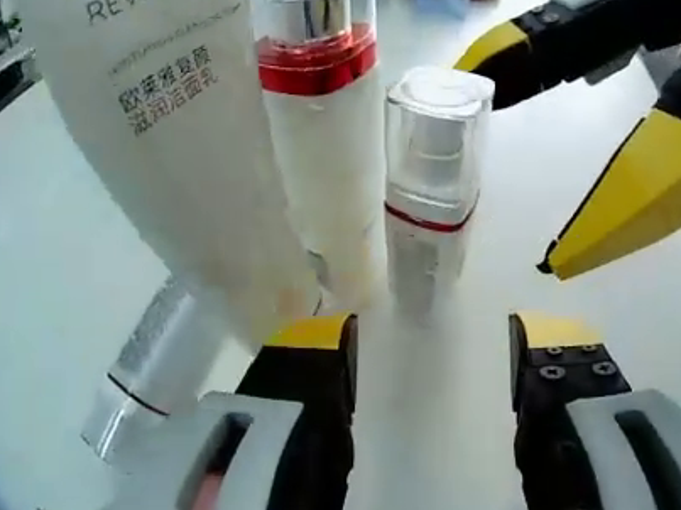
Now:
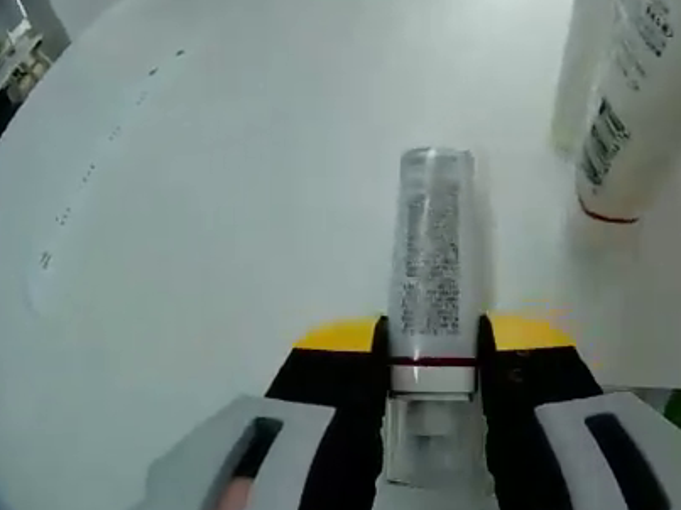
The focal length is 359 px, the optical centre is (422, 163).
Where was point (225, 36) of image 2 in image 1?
hidden
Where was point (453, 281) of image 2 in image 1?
[148, 347]
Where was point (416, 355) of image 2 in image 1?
[115, 378]
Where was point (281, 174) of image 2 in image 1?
[130, 242]
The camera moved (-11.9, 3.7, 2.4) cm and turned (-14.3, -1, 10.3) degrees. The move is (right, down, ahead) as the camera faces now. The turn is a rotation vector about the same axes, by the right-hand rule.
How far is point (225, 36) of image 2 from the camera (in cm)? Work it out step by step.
Same point in image 1: hidden, so can't triangulate
Depth ≈ 28.2 cm
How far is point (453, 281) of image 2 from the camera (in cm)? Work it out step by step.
Same point in image 1: (148, 347)
Lens distortion: too large to triangulate
Depth ≈ 10.9 cm
